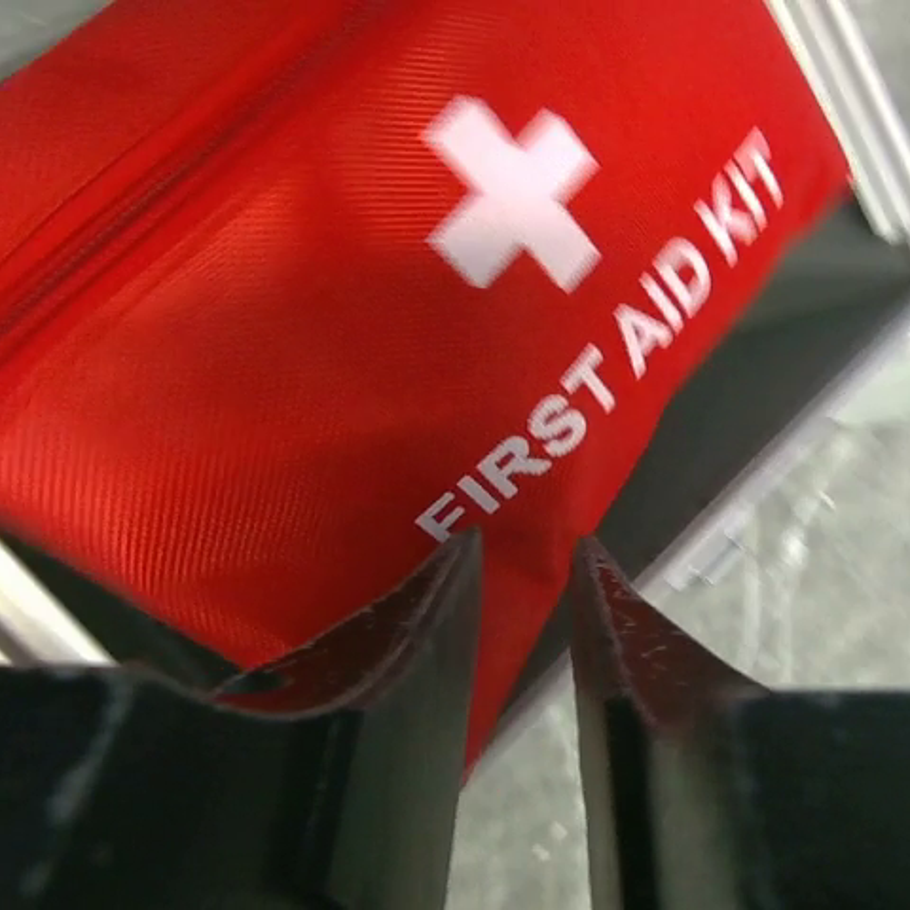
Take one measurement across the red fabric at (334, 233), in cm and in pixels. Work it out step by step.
Physical span: about 12.3 cm
Endpoints: (51, 51), (647, 436)
Apparent span = sqrt((647 - 51)^2 + (436 - 51)^2) = 710 px
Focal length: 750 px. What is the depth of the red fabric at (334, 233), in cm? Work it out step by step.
Depth = focal length * physical span / apparent span = 750 * 12.3 / 710 = 13.0 cm
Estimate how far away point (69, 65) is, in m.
0.117
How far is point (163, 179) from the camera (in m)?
0.115
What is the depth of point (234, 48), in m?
0.121
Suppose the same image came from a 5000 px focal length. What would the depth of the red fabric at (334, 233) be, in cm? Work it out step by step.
Depth = focal length * physical span / apparent span = 5000 * 12.3 / 710 = 86.6 cm
